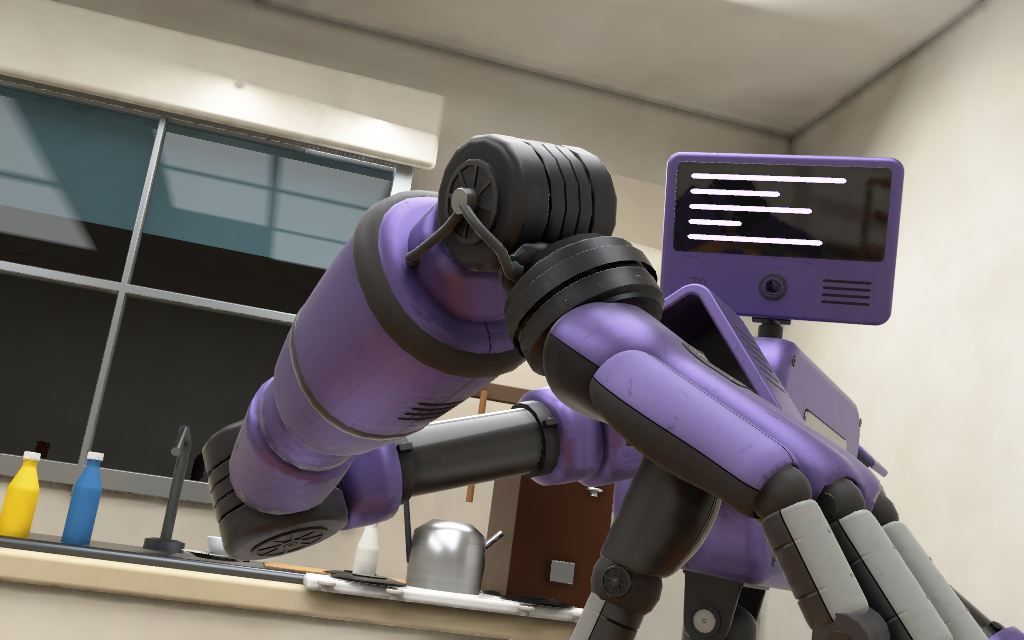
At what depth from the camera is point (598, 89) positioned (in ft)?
11.730

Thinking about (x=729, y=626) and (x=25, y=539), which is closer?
(x=729, y=626)

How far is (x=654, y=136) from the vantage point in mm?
3596

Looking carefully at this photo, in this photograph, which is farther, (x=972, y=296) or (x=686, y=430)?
(x=972, y=296)

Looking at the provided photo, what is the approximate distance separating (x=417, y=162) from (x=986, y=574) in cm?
198.8

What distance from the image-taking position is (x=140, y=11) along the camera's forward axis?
10.473 feet

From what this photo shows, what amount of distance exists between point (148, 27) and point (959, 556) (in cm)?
274.3

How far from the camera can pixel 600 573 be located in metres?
0.531

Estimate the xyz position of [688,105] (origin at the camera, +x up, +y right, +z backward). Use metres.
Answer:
(0.797, 0.656, -3.612)

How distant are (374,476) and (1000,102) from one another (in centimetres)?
235.0

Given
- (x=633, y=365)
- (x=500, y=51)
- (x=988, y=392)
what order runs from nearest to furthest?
(x=633, y=365) < (x=988, y=392) < (x=500, y=51)

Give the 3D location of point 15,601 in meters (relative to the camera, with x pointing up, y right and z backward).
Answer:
(-0.584, -1.030, -2.017)

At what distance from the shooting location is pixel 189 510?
2831 mm

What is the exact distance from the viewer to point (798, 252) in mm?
1433

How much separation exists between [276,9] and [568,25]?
3.283 feet

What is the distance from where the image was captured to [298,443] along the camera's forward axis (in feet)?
2.461

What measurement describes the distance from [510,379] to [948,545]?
1363mm

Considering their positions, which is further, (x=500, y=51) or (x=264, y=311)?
(x=500, y=51)

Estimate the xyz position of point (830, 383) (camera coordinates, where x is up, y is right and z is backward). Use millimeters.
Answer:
(-94, 473, -1445)

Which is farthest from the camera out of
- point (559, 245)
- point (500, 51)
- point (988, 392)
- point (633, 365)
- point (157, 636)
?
point (500, 51)

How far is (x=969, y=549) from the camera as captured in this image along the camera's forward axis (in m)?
2.426

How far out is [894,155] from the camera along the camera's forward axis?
10.049 feet

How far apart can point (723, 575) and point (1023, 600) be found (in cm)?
135.4
